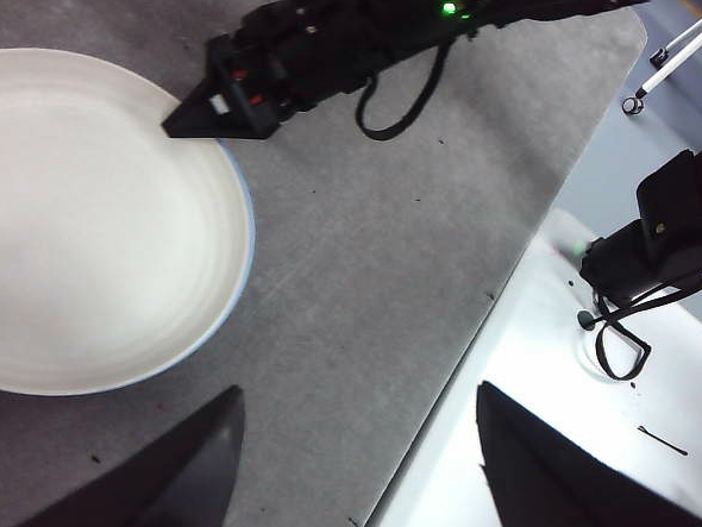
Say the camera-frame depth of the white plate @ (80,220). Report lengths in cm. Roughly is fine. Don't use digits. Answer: Thirty-two centimetres.
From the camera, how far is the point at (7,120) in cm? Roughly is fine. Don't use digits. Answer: Thirty-one centimetres.
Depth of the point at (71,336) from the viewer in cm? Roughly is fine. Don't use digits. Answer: Thirty centimetres.
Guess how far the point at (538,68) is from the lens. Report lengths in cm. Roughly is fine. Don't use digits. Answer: Sixty-four centimetres.
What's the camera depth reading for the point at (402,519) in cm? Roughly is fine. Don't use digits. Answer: Thirty-five centimetres.
